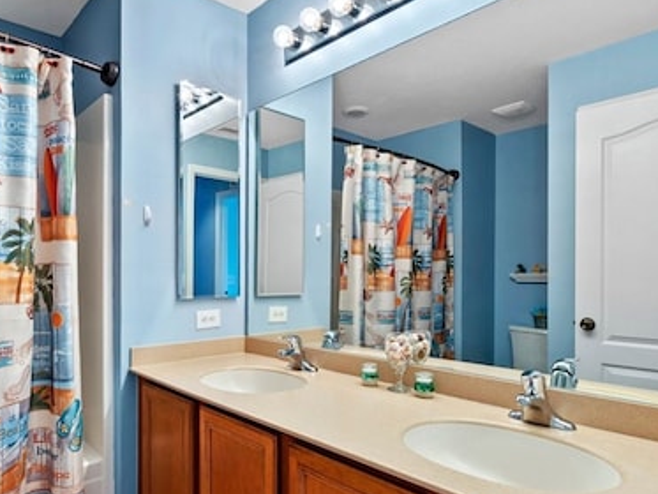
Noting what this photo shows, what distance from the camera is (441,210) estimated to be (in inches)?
63.4

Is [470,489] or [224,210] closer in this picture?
[470,489]

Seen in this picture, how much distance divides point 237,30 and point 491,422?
6.85 feet

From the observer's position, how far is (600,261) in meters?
1.23

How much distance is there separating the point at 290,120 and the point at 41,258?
3.99 feet

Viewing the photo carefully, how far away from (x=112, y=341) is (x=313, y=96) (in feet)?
4.47

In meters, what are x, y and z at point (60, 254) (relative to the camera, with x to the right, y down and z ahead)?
(-1.03, 0.03, 1.65)

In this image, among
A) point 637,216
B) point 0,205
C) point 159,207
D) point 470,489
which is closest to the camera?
point 470,489

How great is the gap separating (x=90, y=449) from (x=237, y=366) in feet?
2.52

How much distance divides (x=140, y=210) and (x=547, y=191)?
59.0 inches

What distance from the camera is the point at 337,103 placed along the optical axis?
1.92 m

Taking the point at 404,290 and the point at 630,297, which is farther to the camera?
the point at 404,290

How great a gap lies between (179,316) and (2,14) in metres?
1.78

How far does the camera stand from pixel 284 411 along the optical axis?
1.28m

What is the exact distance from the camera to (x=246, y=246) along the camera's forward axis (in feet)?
7.42

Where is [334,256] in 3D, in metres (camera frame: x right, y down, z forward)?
(0.01, 0.05, 1.93)

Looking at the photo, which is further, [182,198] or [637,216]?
[182,198]

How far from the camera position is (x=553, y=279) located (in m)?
1.32

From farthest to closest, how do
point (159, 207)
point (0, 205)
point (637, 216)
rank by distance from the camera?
point (159, 207) > point (0, 205) > point (637, 216)

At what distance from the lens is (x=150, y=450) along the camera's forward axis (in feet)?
5.66

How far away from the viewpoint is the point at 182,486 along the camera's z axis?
1.53 metres

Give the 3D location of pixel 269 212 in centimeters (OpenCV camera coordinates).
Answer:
(-30, -16, 220)

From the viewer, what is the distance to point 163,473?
1.64 m
